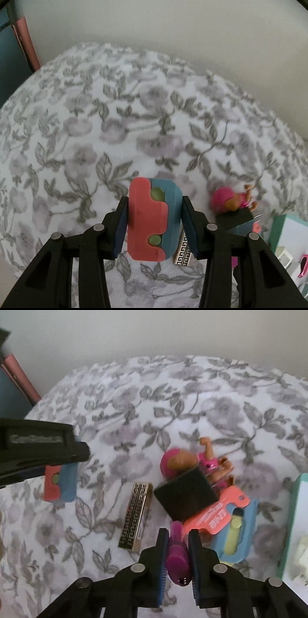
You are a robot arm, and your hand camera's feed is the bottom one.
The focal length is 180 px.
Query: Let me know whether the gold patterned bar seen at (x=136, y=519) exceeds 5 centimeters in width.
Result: no
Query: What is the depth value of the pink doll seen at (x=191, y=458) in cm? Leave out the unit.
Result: 18.4
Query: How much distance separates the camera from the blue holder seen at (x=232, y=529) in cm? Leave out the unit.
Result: 16.1
